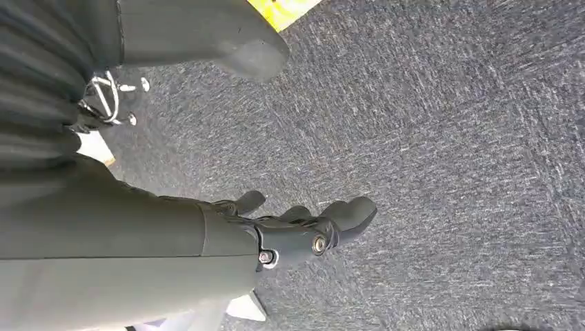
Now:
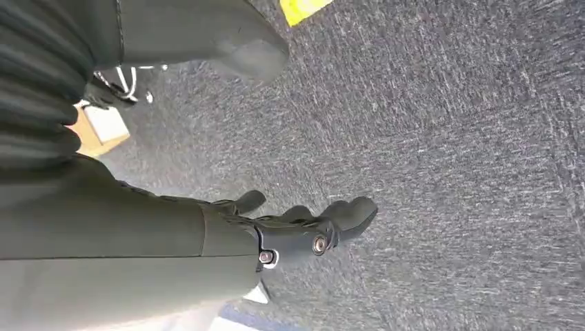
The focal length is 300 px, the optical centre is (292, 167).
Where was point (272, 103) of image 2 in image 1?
[256, 115]
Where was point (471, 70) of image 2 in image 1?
[442, 68]
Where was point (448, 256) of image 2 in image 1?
[439, 253]
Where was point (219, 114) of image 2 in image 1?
[203, 130]
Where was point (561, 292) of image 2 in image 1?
[551, 277]
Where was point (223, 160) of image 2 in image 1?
[211, 176]
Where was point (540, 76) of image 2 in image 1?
[505, 68]
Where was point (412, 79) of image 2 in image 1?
[388, 81]
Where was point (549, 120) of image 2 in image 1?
[519, 109]
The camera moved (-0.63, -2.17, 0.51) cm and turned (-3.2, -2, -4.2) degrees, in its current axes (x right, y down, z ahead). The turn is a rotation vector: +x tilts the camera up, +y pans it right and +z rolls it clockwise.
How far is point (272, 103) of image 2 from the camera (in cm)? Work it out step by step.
Match in image 1: (256, 115)
Lens distortion: small
With the camera's turn undone = (256, 115) rotated by (3.2, 2, 4.2) degrees = (271, 96)
Parallax in y = 96 - 103 = -7 px, too small to triangulate
Estimated depth ~ 84.9 cm
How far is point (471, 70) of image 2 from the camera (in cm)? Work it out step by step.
Match in image 1: (442, 68)
Lens distortion: small
With the camera's turn undone = (442, 68) rotated by (3.2, 2, 4.2) degrees = (466, 59)
Parallax in y = 59 - 70 = -11 px
Pixels from centre = 59 - 167 = -108 px
Depth = (focal length * move down - pixels from centre * move ahead) / parallax = (300 * (-2.17) - (-108) * 0.51) / (-11) = (-651 - (-55.08)) / (-11) = -595.92 / (-11) = 54.2 cm
